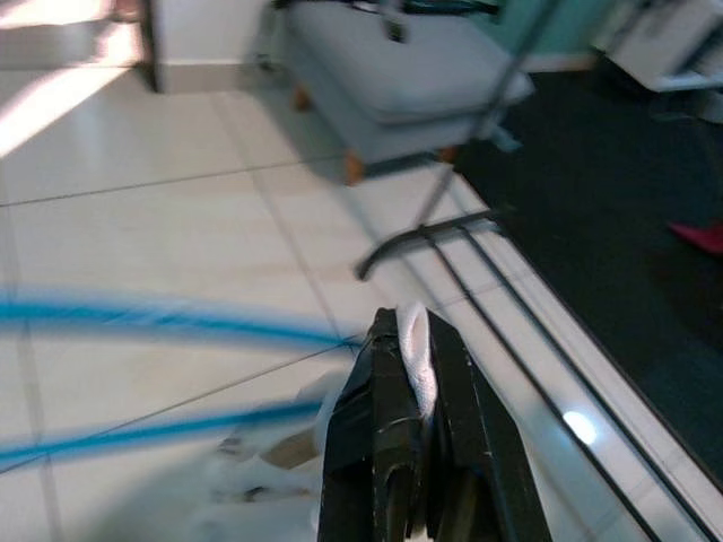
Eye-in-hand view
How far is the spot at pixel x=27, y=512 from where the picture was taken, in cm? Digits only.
64
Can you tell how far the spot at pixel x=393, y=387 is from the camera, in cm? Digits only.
7
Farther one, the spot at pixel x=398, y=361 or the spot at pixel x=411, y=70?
spot at pixel x=411, y=70
